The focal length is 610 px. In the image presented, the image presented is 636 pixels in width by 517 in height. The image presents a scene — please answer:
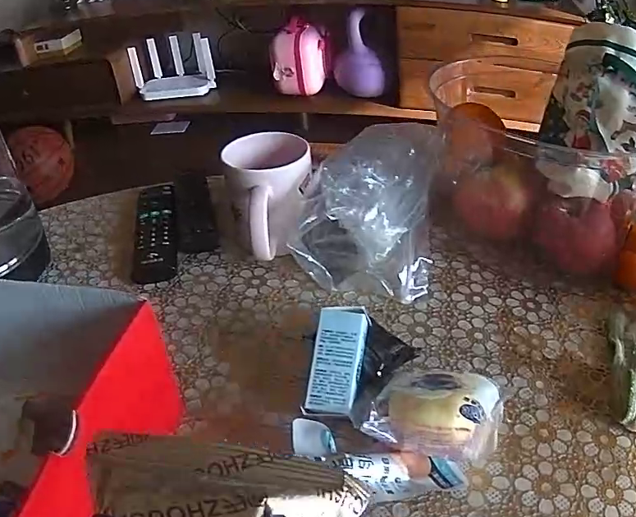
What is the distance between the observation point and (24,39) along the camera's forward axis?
68.05 inches

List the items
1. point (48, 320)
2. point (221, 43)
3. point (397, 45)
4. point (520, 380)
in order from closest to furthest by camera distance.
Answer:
1. point (48, 320)
2. point (520, 380)
3. point (397, 45)
4. point (221, 43)

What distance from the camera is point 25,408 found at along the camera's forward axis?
0.353 metres

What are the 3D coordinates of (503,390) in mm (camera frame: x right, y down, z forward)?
(141, 91, 437)

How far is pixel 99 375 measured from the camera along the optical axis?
31.3cm

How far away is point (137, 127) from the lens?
2.056 m

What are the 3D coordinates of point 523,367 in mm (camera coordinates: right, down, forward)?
(162, 78, 455)

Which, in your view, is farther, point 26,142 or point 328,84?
point 328,84

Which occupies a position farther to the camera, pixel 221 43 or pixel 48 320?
pixel 221 43

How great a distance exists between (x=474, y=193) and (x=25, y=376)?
429 mm

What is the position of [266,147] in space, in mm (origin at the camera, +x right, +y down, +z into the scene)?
(-47, -107, 584)

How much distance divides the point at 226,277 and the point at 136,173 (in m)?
1.346

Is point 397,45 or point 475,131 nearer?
point 475,131

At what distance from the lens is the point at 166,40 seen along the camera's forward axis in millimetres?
1833

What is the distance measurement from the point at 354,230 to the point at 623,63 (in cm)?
29.4

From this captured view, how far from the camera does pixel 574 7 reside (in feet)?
4.809

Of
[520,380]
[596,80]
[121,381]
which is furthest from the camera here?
[596,80]

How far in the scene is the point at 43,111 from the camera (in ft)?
6.098

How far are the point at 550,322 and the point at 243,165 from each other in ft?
1.019

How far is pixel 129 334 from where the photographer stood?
1.118 ft

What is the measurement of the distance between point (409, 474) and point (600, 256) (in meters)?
0.290

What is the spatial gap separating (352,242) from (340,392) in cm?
15.3

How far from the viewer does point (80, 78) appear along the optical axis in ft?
5.799
